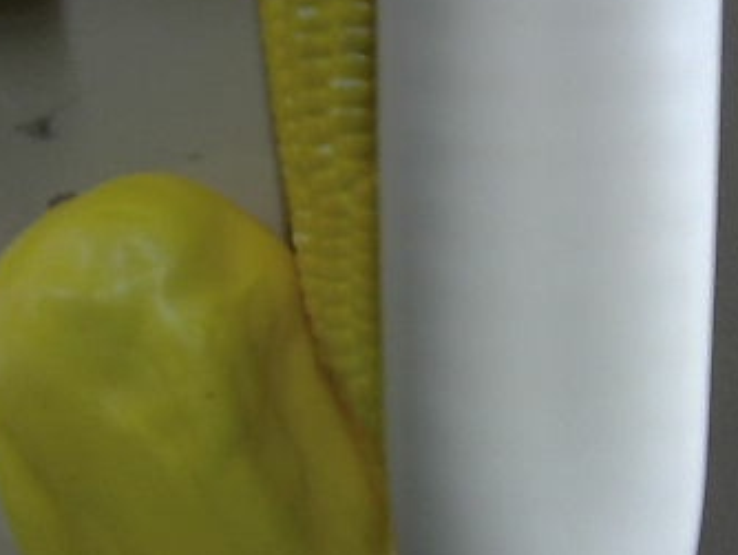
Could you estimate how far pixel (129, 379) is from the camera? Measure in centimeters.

16.2

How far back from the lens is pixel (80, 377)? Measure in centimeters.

16.4

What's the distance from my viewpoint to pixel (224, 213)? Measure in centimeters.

17.0

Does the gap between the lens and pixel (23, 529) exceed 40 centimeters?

nope

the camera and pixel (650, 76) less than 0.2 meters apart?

yep

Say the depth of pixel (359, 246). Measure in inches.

5.1

